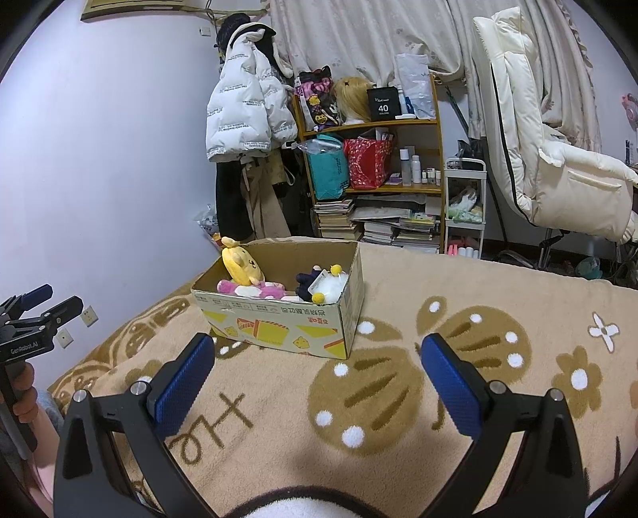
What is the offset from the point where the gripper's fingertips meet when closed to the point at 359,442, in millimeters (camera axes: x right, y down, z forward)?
(45, 164, 92)

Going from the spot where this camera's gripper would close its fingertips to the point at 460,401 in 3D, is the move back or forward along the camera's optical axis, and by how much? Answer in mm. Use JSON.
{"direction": "back", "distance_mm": 64}

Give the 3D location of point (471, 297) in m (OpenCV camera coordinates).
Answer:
(0.276, 0.059, 0.380)

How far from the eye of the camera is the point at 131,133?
0.884 meters

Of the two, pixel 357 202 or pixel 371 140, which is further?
pixel 357 202

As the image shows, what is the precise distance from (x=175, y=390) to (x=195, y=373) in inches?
0.64

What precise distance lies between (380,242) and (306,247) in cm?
92.2

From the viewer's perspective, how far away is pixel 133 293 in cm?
106.2

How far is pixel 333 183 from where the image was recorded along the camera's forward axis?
1.170 m

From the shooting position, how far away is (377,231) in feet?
4.100

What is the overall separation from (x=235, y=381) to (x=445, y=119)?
4.612ft

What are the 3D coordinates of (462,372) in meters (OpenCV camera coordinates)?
(0.052, 0.039, 0.071)

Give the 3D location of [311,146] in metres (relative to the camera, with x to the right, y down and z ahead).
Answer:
(-0.034, -0.578, 1.111)

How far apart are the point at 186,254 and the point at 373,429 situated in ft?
4.579

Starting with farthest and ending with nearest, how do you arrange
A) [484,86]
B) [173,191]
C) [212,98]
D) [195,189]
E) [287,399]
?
1. [195,189]
2. [173,191]
3. [212,98]
4. [484,86]
5. [287,399]

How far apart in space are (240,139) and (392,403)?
3.411ft

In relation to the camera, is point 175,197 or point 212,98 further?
point 175,197

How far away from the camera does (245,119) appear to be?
898mm

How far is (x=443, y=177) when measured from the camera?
36.60 inches

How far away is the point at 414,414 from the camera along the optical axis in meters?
0.235

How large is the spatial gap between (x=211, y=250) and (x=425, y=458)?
1524 mm

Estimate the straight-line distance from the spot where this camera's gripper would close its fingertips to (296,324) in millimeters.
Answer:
190

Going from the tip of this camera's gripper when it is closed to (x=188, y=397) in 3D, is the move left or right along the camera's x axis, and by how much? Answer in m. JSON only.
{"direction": "left", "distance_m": 0.051}

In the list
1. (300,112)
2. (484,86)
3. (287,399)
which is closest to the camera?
(287,399)

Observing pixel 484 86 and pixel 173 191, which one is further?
pixel 173 191

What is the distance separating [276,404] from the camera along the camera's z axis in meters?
0.284

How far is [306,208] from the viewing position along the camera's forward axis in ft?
4.600
